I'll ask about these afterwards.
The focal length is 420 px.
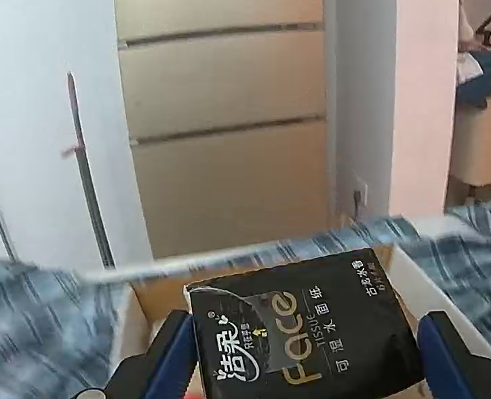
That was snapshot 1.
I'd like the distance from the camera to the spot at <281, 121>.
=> approx. 1085 millimetres
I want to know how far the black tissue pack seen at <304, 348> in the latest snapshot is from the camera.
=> approx. 109 millimetres
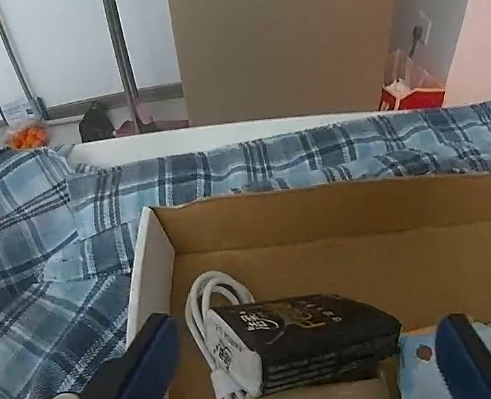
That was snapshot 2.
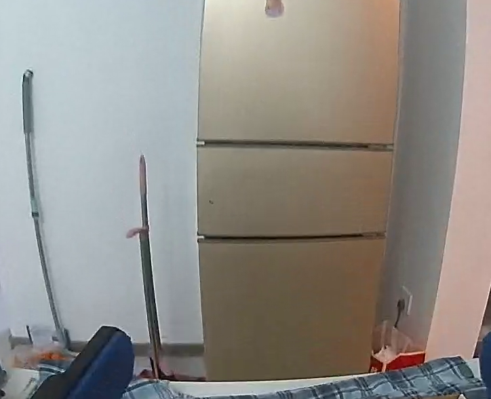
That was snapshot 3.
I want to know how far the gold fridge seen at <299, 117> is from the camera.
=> approx. 1046 millimetres
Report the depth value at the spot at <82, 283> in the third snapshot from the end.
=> approx. 407 millimetres
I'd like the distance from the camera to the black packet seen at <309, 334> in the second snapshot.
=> approx. 144 millimetres
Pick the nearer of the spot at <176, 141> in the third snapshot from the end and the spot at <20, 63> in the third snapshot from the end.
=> the spot at <176, 141> in the third snapshot from the end
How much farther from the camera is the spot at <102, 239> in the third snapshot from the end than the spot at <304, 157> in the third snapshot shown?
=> 235 millimetres
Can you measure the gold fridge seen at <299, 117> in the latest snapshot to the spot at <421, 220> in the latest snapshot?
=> approx. 678 millimetres
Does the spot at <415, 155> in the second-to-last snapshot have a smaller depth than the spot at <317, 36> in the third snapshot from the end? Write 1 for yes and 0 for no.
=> 1
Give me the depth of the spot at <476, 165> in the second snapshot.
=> approx. 252 millimetres
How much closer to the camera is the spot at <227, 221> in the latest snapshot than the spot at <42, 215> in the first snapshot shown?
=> 467 millimetres
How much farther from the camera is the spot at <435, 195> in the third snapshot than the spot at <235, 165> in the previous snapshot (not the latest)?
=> 1048 millimetres
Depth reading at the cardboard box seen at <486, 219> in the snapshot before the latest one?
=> approx. 225 millimetres
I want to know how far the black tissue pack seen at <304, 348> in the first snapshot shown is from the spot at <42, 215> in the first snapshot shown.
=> approx. 1684 millimetres
